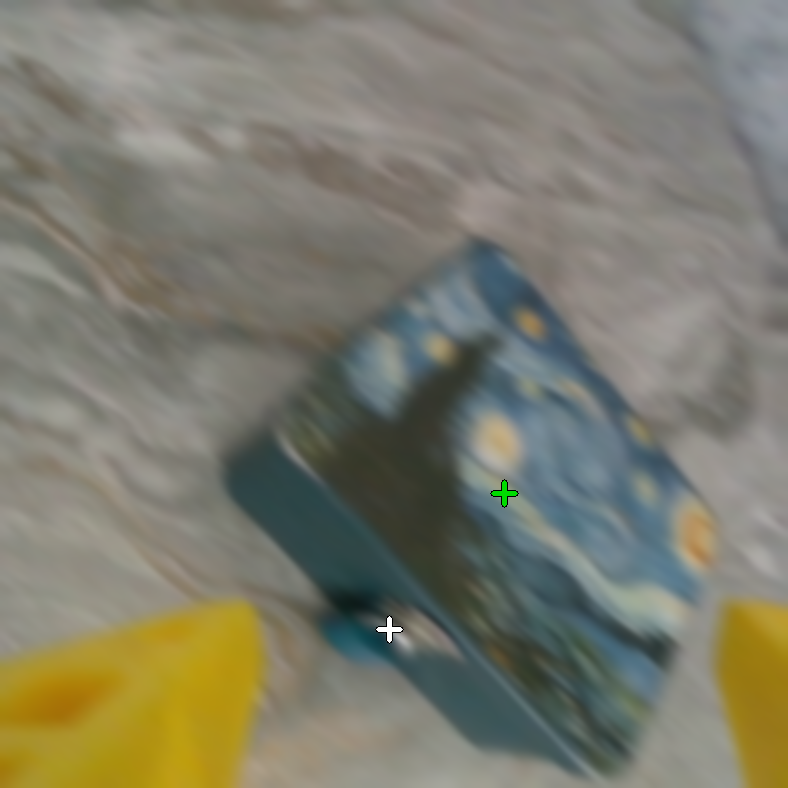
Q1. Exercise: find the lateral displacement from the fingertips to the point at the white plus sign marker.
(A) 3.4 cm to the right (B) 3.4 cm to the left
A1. B

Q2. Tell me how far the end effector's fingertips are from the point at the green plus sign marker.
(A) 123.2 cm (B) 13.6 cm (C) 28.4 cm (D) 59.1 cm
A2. B

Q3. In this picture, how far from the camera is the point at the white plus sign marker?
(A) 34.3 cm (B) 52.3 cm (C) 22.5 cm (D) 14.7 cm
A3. C

